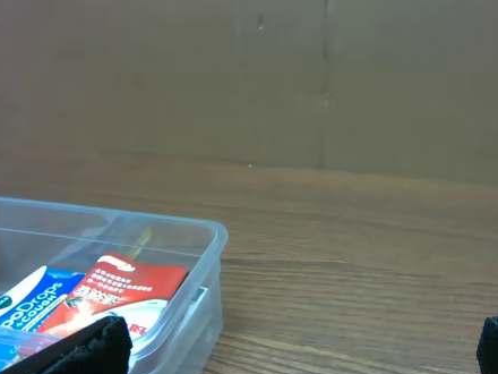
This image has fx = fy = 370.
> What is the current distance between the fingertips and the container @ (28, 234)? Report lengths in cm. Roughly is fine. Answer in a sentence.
The straight-line distance between the gripper tips and the container is 36 centimetres.
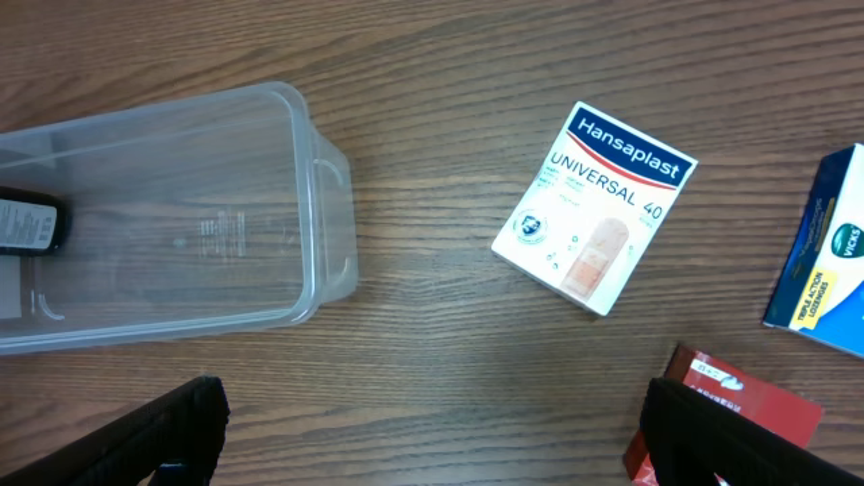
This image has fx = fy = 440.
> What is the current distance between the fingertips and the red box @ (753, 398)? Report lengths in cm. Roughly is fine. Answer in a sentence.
The straight-line distance between the gripper tips and the red box is 24 centimetres.
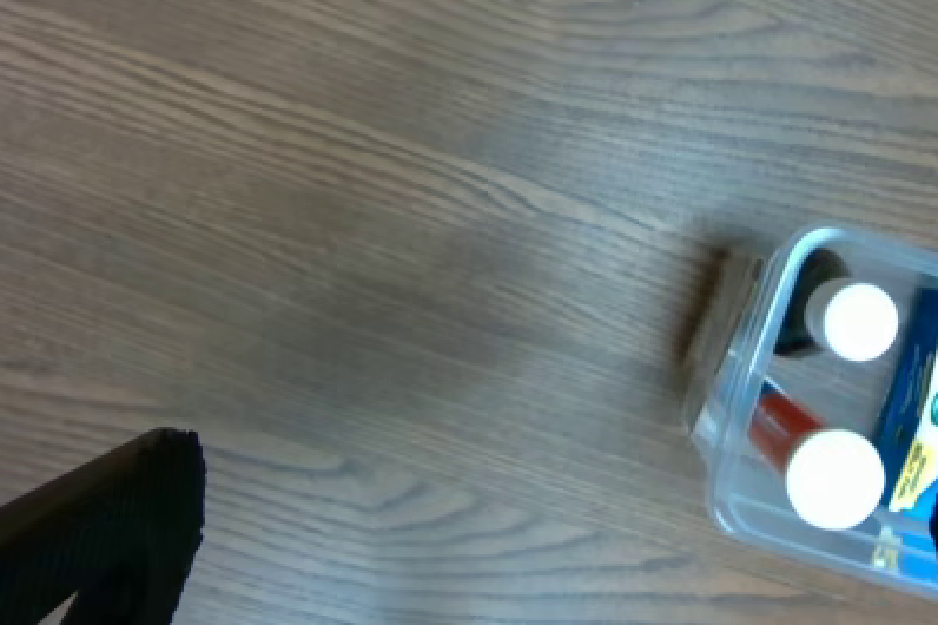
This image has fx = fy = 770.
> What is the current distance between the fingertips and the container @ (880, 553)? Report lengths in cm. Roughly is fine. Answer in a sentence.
The straight-line distance between the gripper tips and the container @ (880, 553) is 29 centimetres.
